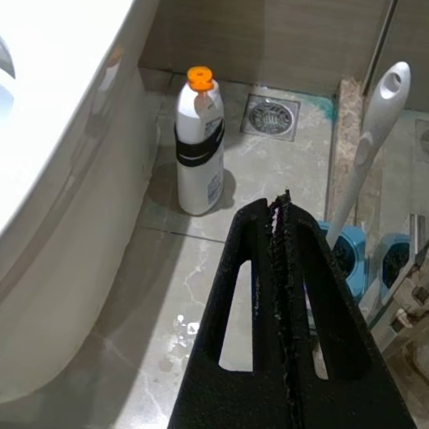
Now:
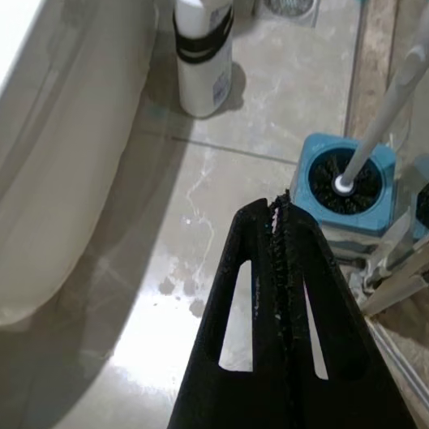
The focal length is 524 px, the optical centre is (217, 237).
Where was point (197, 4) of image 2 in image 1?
[194, 116]
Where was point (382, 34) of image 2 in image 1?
[350, 145]
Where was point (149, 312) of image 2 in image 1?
[149, 388]
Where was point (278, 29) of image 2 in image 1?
[262, 143]
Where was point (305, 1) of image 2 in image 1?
[284, 121]
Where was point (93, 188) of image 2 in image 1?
[102, 272]
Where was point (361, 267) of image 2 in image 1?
hidden
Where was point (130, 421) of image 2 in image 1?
out of view
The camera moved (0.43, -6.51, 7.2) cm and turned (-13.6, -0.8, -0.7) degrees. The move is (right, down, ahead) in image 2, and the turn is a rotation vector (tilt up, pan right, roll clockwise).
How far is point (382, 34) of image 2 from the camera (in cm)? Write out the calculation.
Same point in image 1: (350, 145)
Lens distortion: small
Without the rotation = (350, 145) rotated by (13.6, 0.8, 0.7) degrees = (370, 10)
Parallax in y = 10 - 34 = -24 px
Pixels from centre = 10 - 237 = -227 px
Depth = (focal length * move down - pixels from centre * move ahead) / parallax = (524 * (-6.51) - (-227) * 7.2) / (-24) = (-3411.24 - (-1634.4)) / (-24) = -1776.84 / (-24) = 74.0 cm
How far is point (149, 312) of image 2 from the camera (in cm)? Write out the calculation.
Same point in image 1: (149, 388)
Lens distortion: small
Without the rotation = (149, 388) rotated by (13.6, 0.8, 0.7) degrees = (158, 259)
Parallax in y = 259 - 312 = -53 px
Pixels from centre = 259 - 237 = 22 px
Depth = (focal length * move down - pixels from centre * move ahead) / parallax = (524 * (-6.51) - 22 * 7.2) / (-53) = (-3411.24 - 158.4) / (-53) = -3569.64 / (-53) = 67.4 cm
